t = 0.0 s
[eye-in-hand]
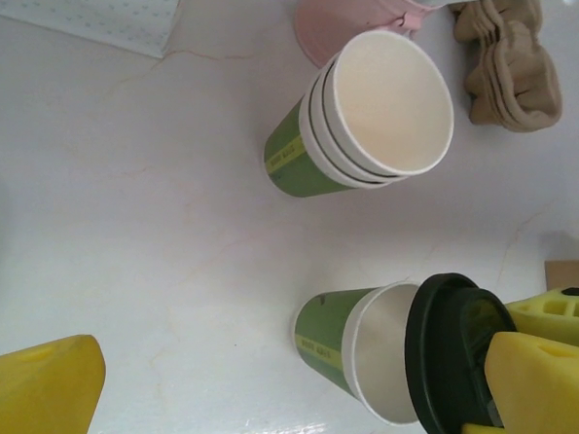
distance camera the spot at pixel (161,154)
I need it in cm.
29.8cm.

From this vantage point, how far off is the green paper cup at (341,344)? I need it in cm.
24.0cm.

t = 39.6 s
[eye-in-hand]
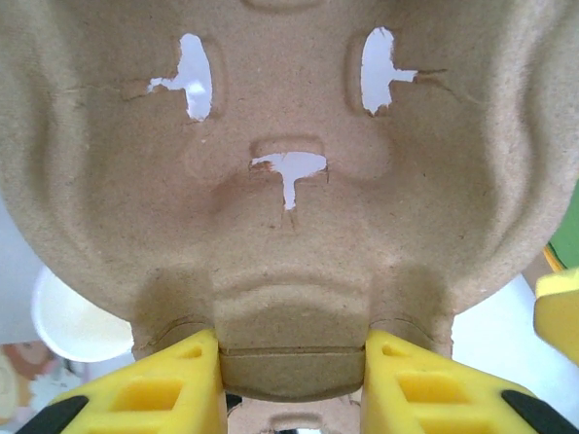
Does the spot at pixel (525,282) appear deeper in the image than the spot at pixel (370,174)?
Yep.

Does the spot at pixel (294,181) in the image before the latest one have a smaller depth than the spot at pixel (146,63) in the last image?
Nope.

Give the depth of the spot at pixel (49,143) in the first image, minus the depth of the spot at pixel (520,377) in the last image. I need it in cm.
-12.7cm.

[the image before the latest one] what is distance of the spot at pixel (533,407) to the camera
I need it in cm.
7.8cm.

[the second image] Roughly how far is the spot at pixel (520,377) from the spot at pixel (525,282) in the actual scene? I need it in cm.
10.0cm.

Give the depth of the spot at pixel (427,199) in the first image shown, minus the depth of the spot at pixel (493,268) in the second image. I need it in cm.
33.9cm.

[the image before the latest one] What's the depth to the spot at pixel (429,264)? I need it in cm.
40.5cm.

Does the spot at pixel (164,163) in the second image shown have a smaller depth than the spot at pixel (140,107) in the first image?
Yep.

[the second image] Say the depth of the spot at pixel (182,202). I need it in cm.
9.7cm.

